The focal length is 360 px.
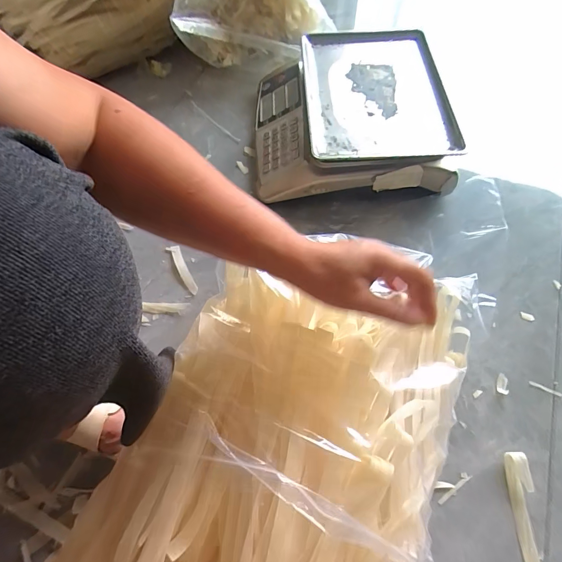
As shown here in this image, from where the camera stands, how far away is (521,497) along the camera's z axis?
0.430 m

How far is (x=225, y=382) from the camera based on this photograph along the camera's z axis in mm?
320

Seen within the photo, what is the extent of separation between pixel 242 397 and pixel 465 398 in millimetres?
340

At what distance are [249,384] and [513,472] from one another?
371 mm

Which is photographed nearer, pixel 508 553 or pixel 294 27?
pixel 508 553

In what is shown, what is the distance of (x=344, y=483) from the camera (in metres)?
0.278

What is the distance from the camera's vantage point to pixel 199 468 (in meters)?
0.281

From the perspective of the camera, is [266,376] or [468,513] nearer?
[266,376]

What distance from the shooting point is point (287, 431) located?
11.60 inches

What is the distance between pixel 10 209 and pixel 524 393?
0.593m

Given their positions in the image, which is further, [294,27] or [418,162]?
[294,27]

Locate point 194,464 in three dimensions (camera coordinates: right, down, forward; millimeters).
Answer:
(-69, 145, 282)

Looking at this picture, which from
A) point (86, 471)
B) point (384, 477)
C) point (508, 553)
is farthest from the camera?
point (86, 471)

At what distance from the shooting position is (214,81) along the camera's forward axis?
0.831 meters

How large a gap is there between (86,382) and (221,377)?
17.7cm

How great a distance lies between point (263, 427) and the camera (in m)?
0.297

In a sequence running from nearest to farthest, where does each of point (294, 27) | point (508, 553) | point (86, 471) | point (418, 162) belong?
point (508, 553)
point (86, 471)
point (418, 162)
point (294, 27)

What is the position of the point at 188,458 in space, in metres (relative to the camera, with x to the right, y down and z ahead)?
(-0.074, 0.143, 0.286)

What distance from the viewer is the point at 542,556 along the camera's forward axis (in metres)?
0.410

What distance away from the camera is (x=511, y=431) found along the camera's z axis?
469 millimetres

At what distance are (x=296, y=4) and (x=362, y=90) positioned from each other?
0.278 metres

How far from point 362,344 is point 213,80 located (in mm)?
757

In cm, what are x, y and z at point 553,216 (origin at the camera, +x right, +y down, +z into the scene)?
(45.7, -10.8, 59.6)
